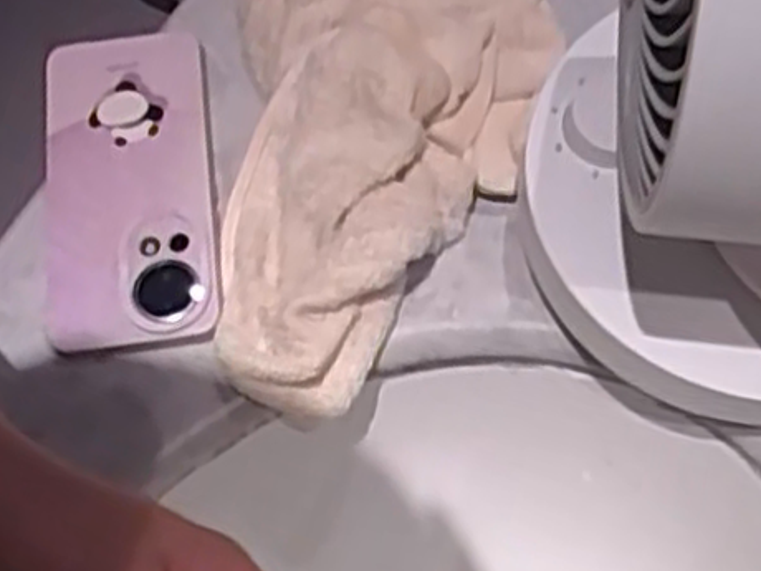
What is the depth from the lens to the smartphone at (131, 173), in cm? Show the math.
Edge pixels: (131, 36), (131, 347)
True size across the line of sight ≈ 14.6 cm
Size in the image = 347 − 36 = 311 px
Focal length ≈ 1140 px
Distance = focal length × true size ÷ size in the image = 1140 × 14.6 ÷ 311 = 53.5 cm
